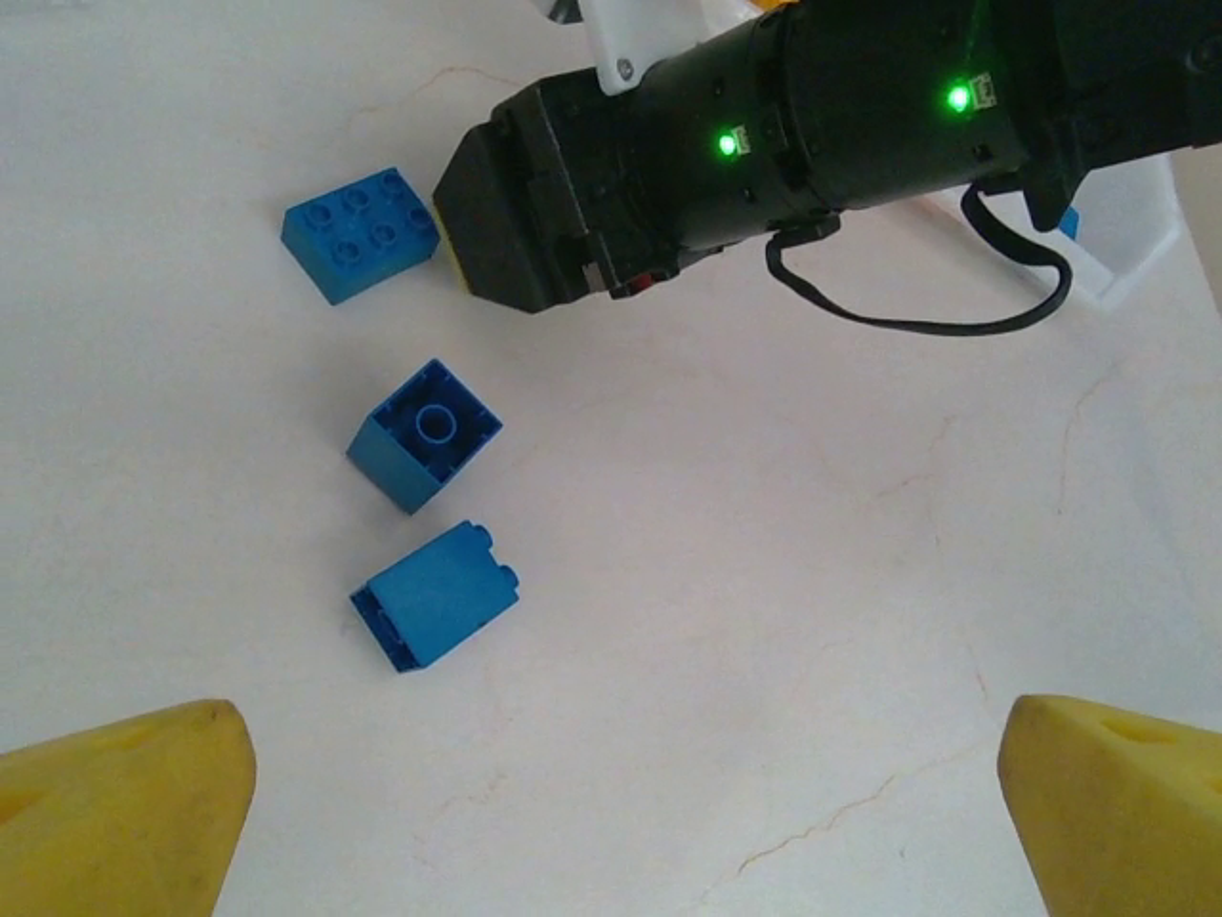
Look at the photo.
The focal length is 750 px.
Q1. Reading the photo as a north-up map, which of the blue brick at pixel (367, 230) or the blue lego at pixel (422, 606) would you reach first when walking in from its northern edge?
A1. the blue brick

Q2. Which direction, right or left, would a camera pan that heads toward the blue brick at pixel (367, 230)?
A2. left

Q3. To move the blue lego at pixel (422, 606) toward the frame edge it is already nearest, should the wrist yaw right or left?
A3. right

